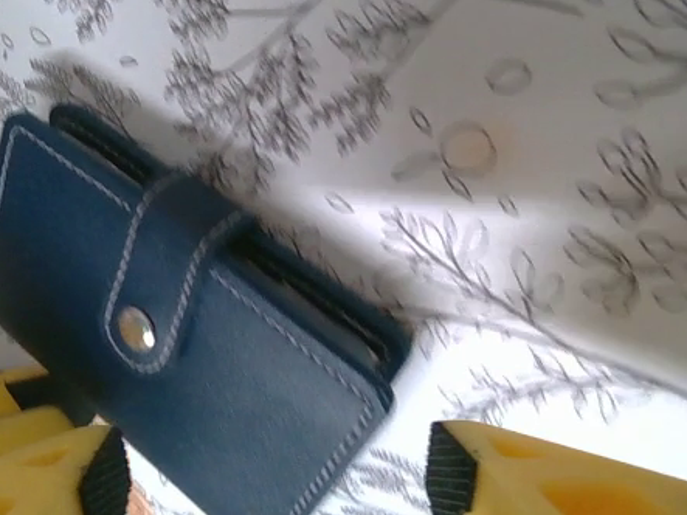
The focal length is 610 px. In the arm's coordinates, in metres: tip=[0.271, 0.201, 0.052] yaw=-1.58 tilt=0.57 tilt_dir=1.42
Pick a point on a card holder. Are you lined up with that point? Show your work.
Card holder: at (244, 371)
Spot straight below the gripper: (344, 375)
Gap right in the image: about -0.022 m
Gap up in the image: about -0.006 m
Image right, in the arm's axes = (cos(yaw), sin(yaw)) = (cos(-1.58), sin(-1.58)) = (-0.009, -1.000)
Image up, in the arm's axes = (-sin(yaw), cos(yaw)) = (1.000, -0.009)
Move = gap right * image right + gap up * image up = -0.022 * (-0.009, -1.000) + (-0.006) * (1.000, -0.009) = (-0.006, 0.022) m
Goal = tip + move = (0.271, 0.201) + (-0.006, 0.022) = (0.265, 0.223) m
Length of the move = sqrt((-0.006)^2 + 0.022^2) = 0.023 m
Lined up (within 0.02 m)? 0.023 >= 0.02, so no
